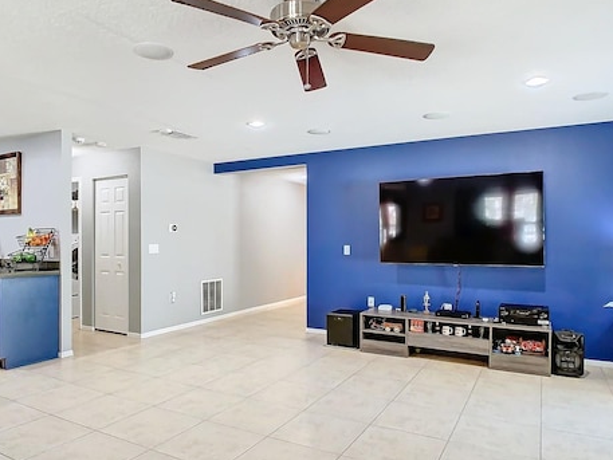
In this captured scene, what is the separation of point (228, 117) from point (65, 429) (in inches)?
119

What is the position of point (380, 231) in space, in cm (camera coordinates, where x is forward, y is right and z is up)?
(569, 89, -2)

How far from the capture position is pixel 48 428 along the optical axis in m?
2.96

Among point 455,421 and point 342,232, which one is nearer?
point 455,421

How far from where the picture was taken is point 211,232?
702cm

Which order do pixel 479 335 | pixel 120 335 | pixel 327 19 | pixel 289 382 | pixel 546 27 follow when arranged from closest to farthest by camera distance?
pixel 327 19
pixel 546 27
pixel 289 382
pixel 479 335
pixel 120 335

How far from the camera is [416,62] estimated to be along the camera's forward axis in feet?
10.4

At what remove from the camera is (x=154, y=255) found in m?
6.01

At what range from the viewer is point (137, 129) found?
4.93 m

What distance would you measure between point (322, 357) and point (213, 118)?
2774mm

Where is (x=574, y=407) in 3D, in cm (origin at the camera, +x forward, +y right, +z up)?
(365, 208, -139)

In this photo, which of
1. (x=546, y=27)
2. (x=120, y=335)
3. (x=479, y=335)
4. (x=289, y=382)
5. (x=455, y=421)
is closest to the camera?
(x=546, y=27)

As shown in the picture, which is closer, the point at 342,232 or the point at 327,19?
the point at 327,19

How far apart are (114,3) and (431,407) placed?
3.42 meters

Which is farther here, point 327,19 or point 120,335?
point 120,335

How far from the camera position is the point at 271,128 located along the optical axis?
492 cm

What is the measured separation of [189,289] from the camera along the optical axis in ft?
21.6

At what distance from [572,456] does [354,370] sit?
2.05 metres

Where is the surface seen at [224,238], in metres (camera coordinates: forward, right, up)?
(7.29, -1.33, -0.14)

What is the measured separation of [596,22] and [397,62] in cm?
109

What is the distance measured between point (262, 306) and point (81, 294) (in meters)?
3.04

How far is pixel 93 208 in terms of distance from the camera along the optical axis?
641 cm

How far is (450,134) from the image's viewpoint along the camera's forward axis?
5367mm
